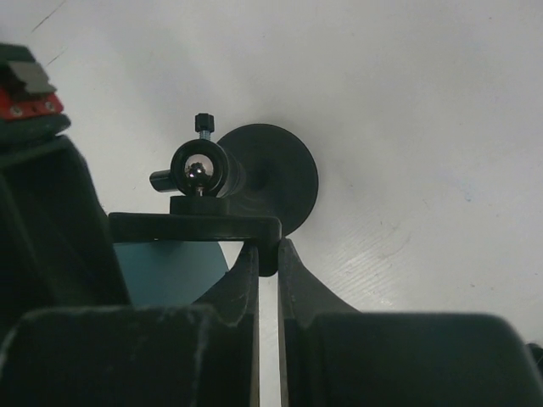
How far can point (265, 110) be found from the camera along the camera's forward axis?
0.319m

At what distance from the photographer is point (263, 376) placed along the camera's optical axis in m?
0.326

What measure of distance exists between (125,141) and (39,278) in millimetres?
300

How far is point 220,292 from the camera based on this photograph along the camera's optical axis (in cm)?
8.9

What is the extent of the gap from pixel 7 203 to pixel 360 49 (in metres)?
0.311

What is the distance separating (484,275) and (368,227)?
0.361 ft

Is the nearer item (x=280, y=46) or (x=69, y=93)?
(x=280, y=46)

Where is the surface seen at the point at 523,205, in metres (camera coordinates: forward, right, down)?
(0.289, 0.222, -0.002)

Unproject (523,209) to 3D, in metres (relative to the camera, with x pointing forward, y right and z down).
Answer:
(0.289, 0.222, 0.001)

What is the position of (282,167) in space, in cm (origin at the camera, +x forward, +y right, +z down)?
(30.5, 0.9, -3.7)

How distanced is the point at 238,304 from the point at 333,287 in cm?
25.0

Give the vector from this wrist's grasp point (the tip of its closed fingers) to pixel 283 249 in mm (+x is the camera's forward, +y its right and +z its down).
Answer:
(-21, 6, -1)

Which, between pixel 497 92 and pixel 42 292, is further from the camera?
pixel 497 92

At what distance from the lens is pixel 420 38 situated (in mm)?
298

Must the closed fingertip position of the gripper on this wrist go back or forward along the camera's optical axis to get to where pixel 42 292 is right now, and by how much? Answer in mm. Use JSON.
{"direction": "back", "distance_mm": 78}

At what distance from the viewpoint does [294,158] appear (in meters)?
0.304

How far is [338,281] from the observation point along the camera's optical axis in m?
0.313

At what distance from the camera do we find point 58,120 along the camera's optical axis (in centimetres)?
7.8

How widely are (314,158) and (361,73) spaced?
0.089m

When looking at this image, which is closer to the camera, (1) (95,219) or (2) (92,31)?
(1) (95,219)

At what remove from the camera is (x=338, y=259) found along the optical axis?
0.313 metres

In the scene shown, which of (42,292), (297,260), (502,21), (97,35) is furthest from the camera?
(97,35)

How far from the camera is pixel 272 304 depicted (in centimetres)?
32.3

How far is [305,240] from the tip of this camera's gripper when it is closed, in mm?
171

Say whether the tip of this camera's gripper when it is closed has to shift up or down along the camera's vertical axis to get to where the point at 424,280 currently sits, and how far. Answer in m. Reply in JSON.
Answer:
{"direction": "down", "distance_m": 0.049}

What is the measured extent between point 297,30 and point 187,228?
260 millimetres

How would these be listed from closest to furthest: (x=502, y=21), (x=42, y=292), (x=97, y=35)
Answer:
(x=42, y=292) → (x=502, y=21) → (x=97, y=35)
